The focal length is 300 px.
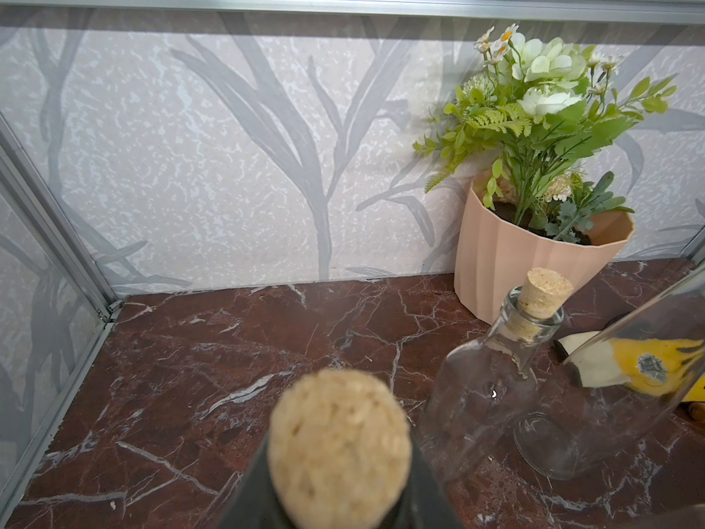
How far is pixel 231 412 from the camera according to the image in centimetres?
37.1

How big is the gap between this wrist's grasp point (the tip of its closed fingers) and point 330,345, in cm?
36.3

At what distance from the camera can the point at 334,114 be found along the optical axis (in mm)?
406

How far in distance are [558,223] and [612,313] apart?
8.43 inches

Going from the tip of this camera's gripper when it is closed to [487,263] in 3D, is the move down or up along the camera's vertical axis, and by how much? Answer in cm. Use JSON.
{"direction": "up", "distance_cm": 5.1}

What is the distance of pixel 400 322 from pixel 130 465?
0.389 m

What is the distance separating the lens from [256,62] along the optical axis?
353mm

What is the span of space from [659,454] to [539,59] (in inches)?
17.80

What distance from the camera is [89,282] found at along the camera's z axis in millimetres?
458

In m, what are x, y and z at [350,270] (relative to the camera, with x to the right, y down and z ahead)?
(-0.006, 0.011, 0.574)

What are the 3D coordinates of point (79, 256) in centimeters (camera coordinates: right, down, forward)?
(-42.5, -1.1, 44.2)

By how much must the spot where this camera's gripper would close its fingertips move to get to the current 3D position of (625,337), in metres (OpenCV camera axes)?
(0.224, 0.005, 0.155)

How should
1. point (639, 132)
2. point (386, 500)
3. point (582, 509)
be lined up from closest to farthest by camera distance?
point (386, 500)
point (582, 509)
point (639, 132)

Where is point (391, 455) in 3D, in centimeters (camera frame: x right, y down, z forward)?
(0.8, 4.0, 6.6)

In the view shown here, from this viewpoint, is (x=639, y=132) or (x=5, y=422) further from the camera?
(x=639, y=132)

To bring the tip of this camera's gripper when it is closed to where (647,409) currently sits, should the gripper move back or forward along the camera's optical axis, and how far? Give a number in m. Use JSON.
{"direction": "forward", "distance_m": 0.159}

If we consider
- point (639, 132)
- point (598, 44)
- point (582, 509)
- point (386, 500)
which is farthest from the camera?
point (639, 132)

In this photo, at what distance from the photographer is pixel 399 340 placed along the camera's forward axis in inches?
18.33

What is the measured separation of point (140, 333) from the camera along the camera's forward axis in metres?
0.445

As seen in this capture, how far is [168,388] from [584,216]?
59.2 cm

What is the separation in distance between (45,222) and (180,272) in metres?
0.184

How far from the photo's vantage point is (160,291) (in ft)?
1.727

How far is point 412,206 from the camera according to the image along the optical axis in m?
0.518

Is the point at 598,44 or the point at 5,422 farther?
the point at 598,44

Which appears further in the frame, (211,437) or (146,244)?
(146,244)

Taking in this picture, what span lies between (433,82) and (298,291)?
1.198 feet

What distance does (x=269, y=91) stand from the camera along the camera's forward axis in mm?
374
